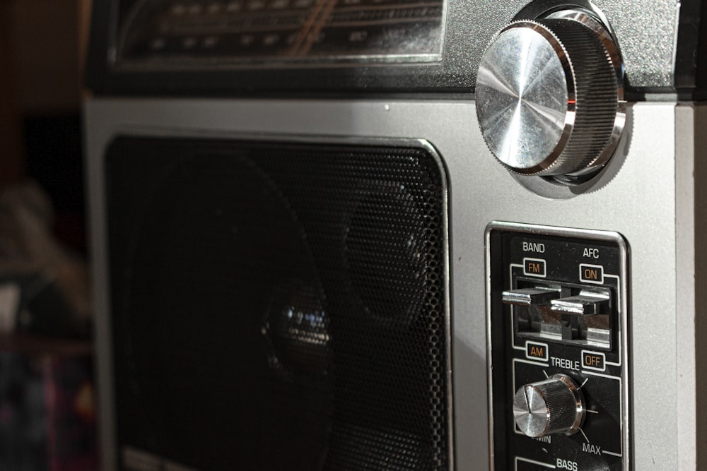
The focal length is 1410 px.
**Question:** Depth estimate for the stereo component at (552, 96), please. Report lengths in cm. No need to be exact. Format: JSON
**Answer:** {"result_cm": 33}

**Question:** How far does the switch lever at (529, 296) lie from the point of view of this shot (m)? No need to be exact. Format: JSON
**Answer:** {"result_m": 0.35}

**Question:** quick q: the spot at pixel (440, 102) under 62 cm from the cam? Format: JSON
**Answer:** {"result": true}

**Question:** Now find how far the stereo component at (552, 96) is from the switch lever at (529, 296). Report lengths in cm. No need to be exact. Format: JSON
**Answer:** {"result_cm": 5}

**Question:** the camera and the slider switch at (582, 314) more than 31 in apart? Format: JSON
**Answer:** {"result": false}

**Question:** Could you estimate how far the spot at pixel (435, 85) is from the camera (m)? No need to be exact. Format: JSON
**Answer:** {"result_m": 0.37}

